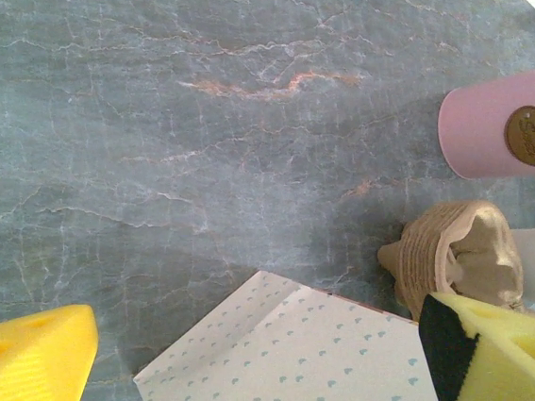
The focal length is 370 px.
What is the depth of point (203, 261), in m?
0.26
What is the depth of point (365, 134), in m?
0.35
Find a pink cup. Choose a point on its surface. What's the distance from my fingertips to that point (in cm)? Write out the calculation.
Where the fingertips would meet: pixel (256, 313), depth ≈ 9.4 cm
Pink cup: pixel (498, 125), depth ≈ 34.6 cm
Ahead = object depth − fingertip depth = 34.6 − 9.4 = 25.2 cm
Right of the fingertips ≈ 23.1 cm
Down from the fingertips ≈ -8.2 cm
Total distance = √(ahead² + right² + down²) = √(25.2² + 23.1² + (-8.2)²) = 35.2 cm
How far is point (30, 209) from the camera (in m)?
0.21
